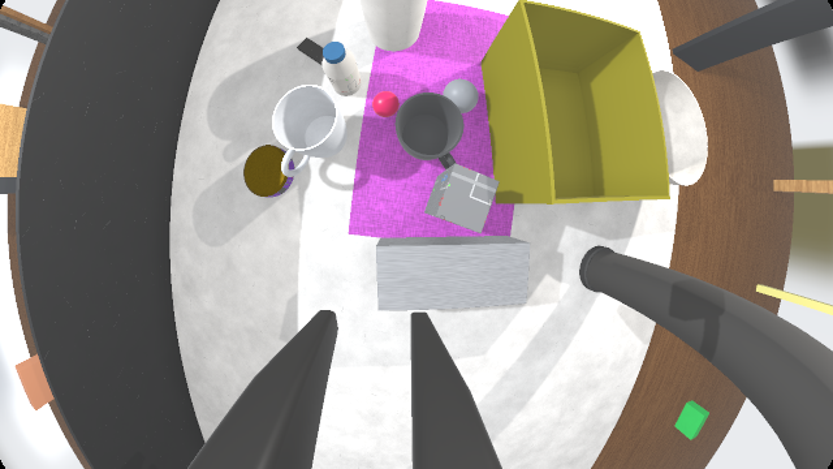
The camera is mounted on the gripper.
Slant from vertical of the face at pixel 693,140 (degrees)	6
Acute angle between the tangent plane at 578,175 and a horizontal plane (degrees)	0
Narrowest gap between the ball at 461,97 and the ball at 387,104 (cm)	7.0
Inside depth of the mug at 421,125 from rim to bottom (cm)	7.4
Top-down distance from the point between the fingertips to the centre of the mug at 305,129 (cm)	19.7
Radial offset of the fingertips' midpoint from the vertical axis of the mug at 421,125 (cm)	16.7
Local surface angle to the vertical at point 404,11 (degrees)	2
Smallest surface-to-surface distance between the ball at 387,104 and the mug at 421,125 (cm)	1.5
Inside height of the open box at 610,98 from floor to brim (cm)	18.8
